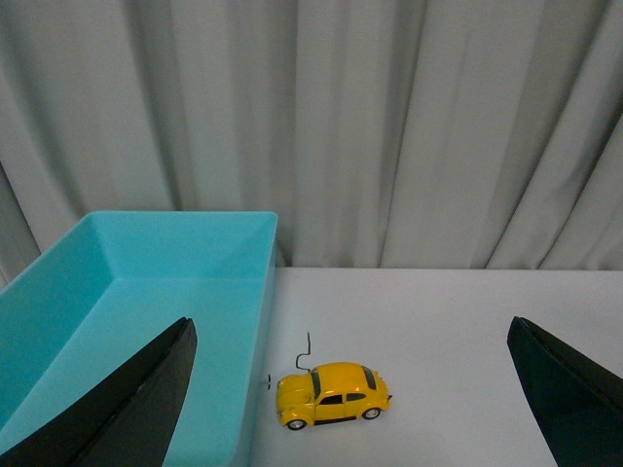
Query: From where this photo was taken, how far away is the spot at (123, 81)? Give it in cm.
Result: Approximately 40.7 centimeters.
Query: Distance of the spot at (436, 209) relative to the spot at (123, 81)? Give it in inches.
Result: approx 15.6 inches
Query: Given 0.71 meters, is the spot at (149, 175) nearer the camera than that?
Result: Yes
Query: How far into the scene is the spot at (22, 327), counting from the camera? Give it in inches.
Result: Maybe 14.6 inches.
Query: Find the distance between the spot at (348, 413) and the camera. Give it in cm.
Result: That's 34.8 centimeters.
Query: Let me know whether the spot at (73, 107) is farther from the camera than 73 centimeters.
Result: No
